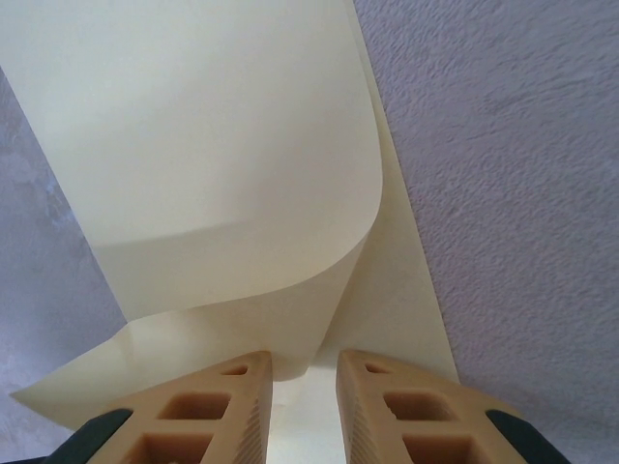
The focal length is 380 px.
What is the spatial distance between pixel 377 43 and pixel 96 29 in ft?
0.224

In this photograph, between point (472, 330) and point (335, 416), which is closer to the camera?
point (472, 330)

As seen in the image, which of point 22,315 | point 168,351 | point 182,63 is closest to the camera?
point 182,63

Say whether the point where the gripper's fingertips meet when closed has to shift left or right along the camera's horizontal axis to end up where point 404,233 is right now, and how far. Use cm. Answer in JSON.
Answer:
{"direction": "right", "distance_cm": 1.8}

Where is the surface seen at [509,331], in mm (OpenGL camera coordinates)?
(38, -19, -71)

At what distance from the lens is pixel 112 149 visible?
0.330 feet

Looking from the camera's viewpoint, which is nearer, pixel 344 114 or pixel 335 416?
pixel 344 114

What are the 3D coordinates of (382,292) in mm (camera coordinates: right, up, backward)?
(16, -13, -80)

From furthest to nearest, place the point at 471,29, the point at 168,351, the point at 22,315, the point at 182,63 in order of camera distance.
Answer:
the point at 22,315 > the point at 168,351 > the point at 182,63 > the point at 471,29

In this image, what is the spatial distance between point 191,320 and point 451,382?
0.073 m

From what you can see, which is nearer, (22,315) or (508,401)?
(508,401)

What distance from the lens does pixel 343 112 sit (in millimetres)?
70

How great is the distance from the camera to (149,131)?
9.3 centimetres

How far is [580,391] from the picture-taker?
0.069m

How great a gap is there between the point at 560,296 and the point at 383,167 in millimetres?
38

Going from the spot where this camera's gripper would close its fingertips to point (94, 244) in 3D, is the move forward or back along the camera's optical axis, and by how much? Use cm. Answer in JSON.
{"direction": "forward", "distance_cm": 2.6}

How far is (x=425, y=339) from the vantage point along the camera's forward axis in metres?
0.079

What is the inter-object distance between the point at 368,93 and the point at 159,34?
4.9cm

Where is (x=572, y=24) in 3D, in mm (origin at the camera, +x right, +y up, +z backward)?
(36, 28, -52)

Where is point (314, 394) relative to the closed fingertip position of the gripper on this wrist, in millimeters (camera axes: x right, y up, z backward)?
(1, -10, -6)

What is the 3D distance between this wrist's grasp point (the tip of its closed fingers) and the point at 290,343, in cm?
0.8

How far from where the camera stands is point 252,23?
2.81 inches

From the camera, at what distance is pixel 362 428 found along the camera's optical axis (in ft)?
0.223

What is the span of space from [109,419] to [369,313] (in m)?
0.052

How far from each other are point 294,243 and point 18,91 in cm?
9.4

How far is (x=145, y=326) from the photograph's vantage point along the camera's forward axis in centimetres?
12.3

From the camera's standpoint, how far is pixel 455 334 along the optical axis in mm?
76
